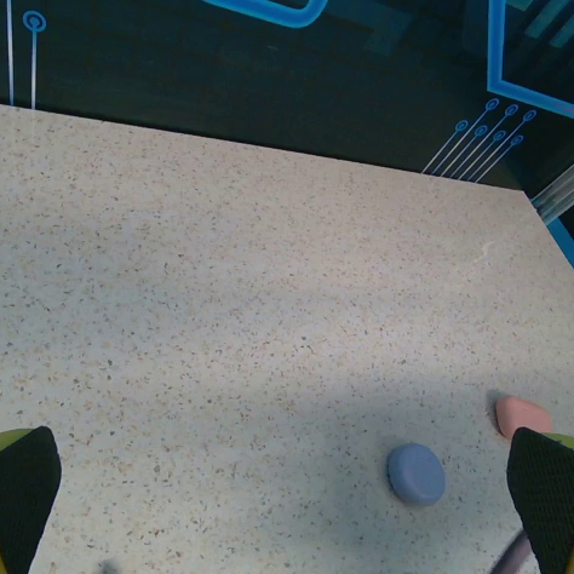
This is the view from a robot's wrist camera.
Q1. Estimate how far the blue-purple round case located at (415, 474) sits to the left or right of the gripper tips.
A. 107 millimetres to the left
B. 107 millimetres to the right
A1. B. 107 millimetres to the right

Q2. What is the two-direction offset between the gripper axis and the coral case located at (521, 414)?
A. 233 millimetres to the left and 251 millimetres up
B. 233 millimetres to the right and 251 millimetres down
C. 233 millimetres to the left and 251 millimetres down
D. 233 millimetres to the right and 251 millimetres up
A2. B. 233 millimetres to the right and 251 millimetres down

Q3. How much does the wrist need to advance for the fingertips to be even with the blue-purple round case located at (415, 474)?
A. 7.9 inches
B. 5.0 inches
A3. A. 7.9 inches

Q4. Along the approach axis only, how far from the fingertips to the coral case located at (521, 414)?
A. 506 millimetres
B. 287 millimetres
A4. B. 287 millimetres

